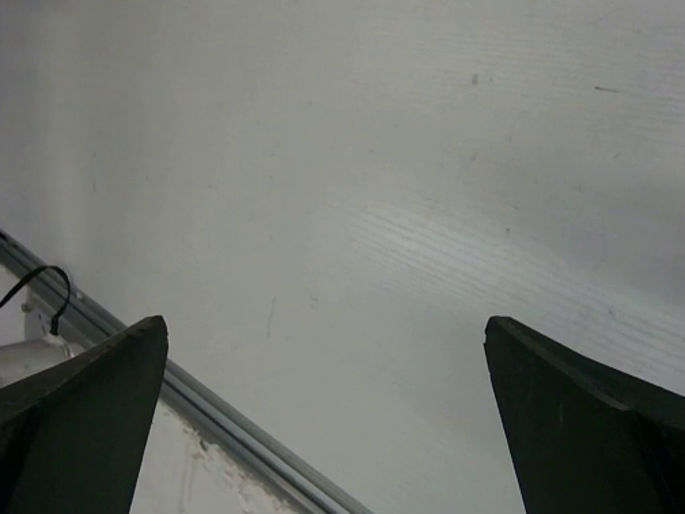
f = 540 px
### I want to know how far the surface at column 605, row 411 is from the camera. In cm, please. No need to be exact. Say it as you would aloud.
nine centimetres

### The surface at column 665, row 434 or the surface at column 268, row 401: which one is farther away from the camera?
the surface at column 268, row 401

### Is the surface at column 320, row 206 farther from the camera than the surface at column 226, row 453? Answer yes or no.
no

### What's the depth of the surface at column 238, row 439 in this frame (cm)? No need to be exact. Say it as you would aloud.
forty-one centimetres

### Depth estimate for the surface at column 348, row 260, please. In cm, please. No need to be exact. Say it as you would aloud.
thirty-three centimetres

